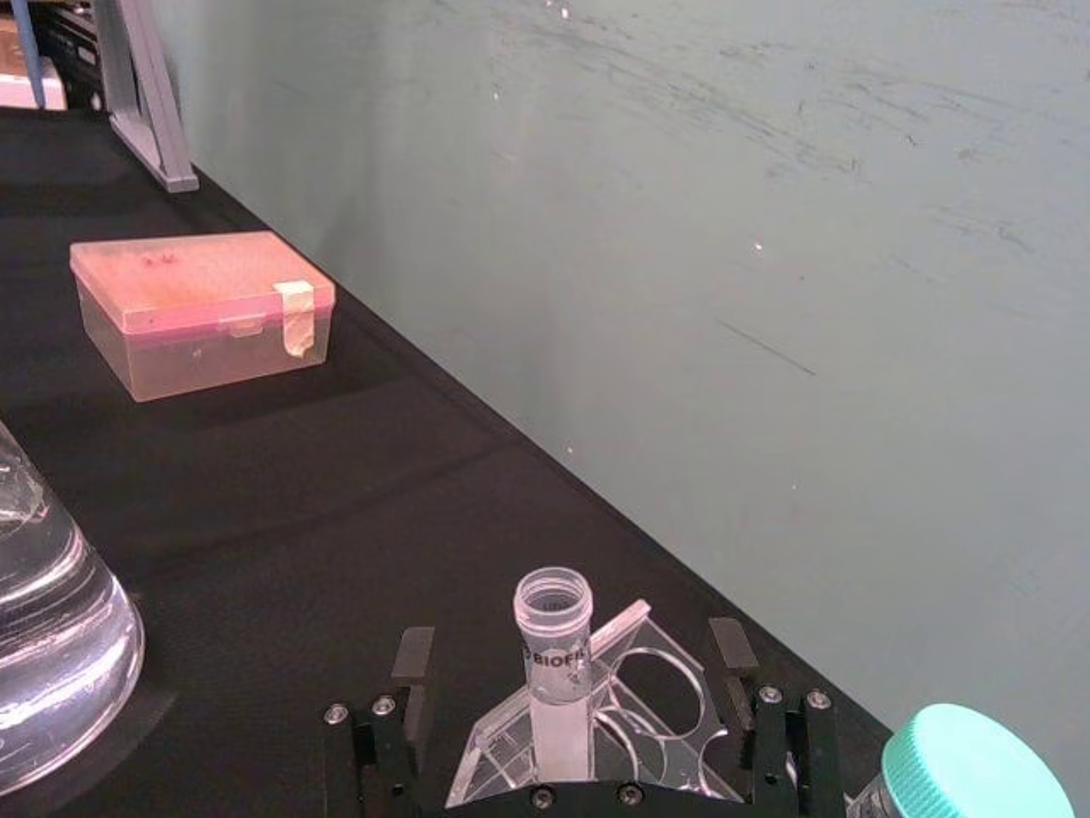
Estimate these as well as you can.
The pink tip box sits 34.1 cm from the camera.
The longest side of the pink tip box is approximately 13.4 cm.
